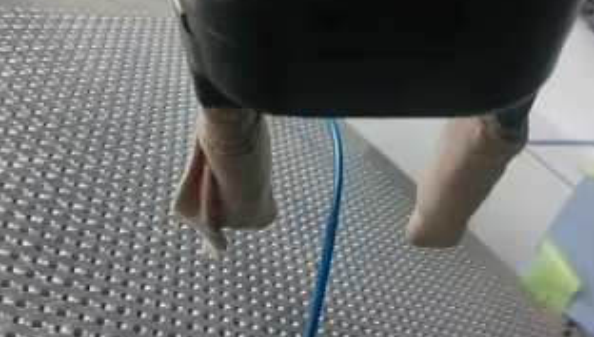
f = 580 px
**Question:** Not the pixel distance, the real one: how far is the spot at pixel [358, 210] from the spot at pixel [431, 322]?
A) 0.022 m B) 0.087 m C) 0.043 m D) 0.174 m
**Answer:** D

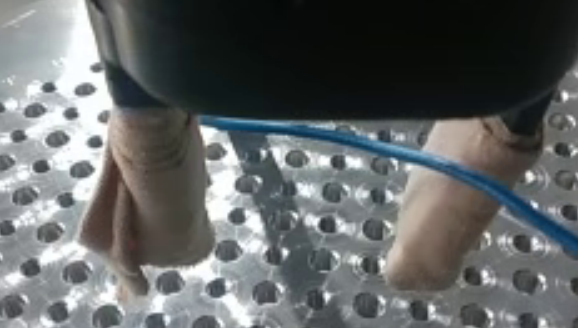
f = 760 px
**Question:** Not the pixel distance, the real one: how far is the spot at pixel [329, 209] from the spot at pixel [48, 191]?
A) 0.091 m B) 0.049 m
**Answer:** A

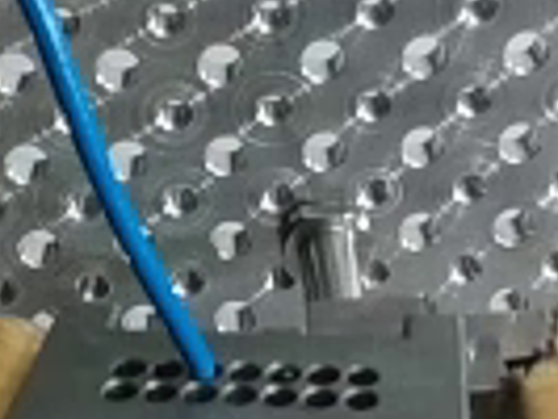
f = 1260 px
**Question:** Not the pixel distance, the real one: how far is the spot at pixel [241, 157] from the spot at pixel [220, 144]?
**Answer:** 0.005 m

